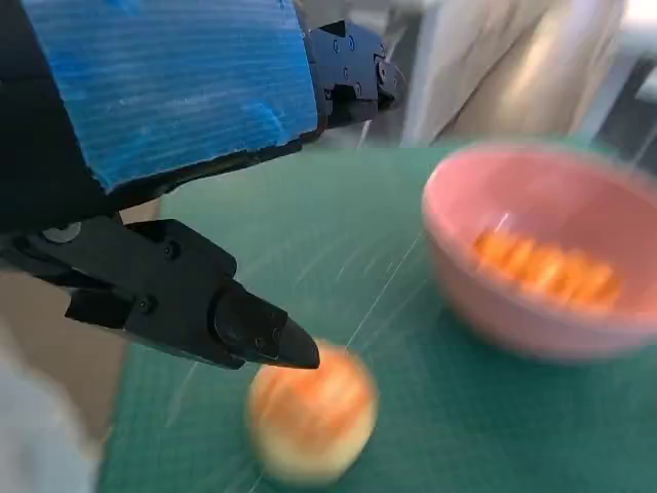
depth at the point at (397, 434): 26.0 cm.
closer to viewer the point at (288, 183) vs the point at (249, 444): The point at (249, 444).
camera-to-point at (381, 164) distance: 49.8 cm.
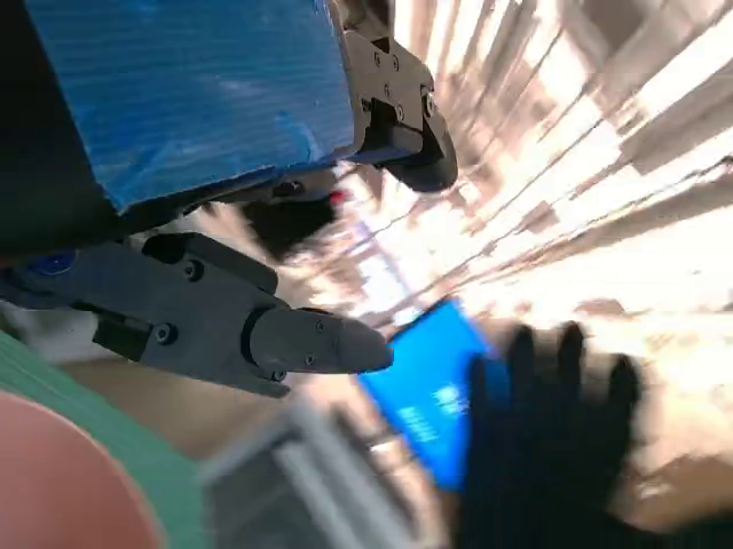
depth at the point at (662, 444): 417.6 cm.
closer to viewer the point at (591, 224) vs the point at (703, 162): The point at (703, 162).
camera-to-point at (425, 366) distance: 120.0 cm.
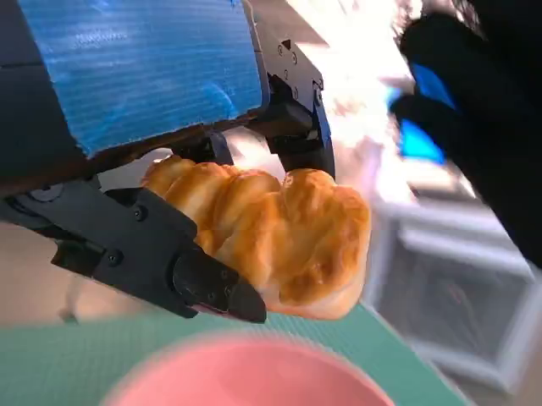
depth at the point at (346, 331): 45.5 cm.
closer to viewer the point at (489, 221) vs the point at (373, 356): The point at (373, 356).
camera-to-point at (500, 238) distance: 89.1 cm.
